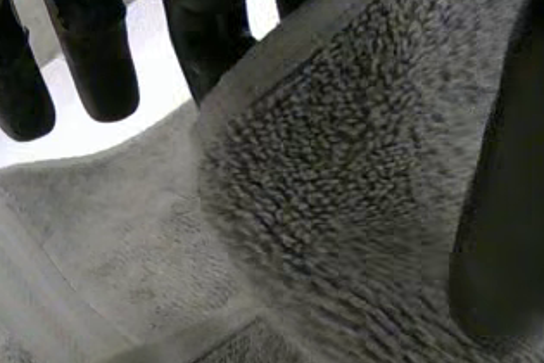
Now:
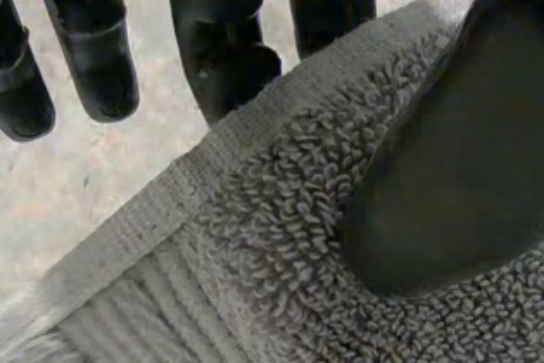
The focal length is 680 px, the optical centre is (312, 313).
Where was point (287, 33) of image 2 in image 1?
out of view
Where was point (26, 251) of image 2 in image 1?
out of view
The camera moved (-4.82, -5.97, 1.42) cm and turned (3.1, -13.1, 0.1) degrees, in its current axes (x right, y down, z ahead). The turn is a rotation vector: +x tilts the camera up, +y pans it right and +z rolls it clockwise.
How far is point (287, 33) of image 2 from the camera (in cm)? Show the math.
In image 1: out of view, so can't triangulate
Depth ≈ 69.1 cm
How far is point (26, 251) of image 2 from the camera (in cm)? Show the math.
In image 1: out of view, so can't triangulate
Depth ≈ 64.0 cm
